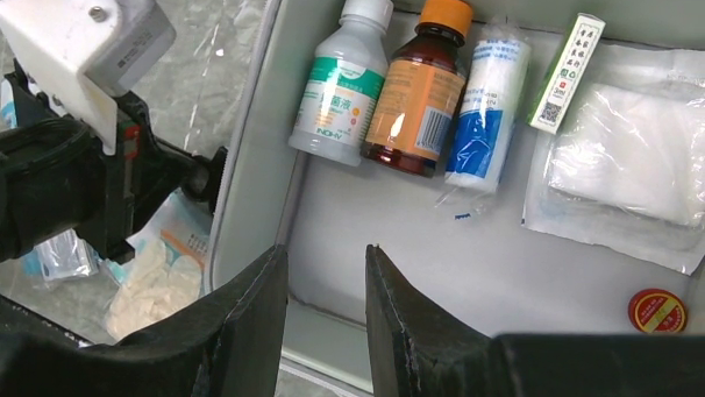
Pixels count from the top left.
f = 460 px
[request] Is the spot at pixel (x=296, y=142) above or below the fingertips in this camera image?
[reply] In the camera image, the spot at pixel (x=296, y=142) is above the fingertips.
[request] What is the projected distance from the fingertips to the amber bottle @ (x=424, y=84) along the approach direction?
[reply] Approx. 123 mm.
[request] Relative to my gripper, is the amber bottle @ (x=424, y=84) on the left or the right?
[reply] From what I can see, right.
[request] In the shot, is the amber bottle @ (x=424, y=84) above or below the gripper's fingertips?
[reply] In the shot, the amber bottle @ (x=424, y=84) is above the gripper's fingertips.
